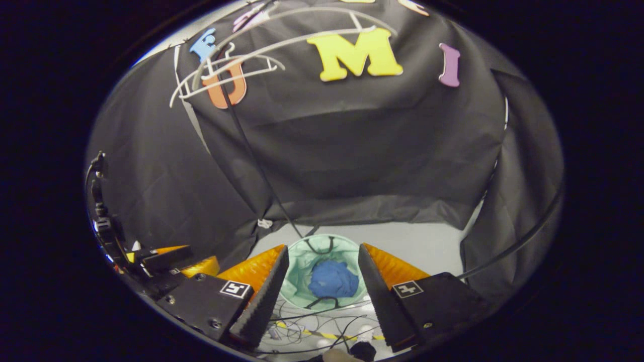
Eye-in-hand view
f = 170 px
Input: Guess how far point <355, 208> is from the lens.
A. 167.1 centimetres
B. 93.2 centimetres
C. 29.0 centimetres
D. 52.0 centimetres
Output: B
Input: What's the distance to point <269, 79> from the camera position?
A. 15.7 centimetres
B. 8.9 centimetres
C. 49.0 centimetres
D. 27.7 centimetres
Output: C
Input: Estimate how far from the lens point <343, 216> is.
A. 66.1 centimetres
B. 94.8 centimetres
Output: B
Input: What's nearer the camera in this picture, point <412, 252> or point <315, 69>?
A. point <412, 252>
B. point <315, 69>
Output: B
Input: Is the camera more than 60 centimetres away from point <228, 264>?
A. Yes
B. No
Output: A
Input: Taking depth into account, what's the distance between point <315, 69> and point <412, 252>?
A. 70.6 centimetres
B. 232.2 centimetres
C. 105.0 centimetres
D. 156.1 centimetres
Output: C
